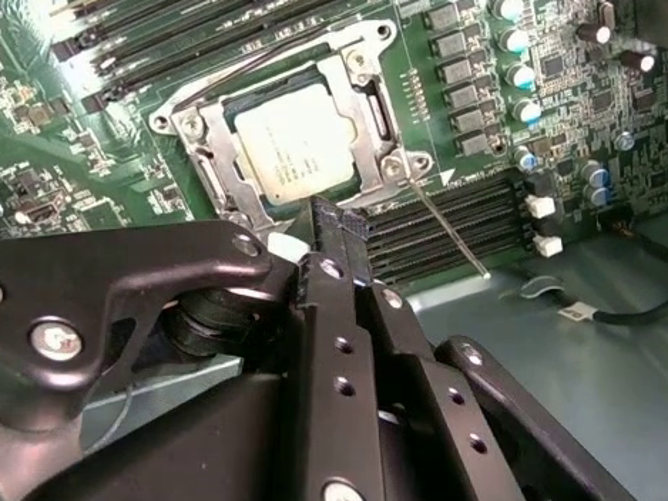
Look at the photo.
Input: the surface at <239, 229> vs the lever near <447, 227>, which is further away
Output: lever near <447, 227>
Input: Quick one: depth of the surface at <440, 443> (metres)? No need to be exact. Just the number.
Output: 0.08
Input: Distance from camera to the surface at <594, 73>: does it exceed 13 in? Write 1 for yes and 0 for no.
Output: 0
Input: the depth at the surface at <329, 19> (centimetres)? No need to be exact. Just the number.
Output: 21
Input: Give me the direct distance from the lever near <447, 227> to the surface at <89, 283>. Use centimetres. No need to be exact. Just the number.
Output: 20
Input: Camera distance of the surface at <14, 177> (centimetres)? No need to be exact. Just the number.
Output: 23
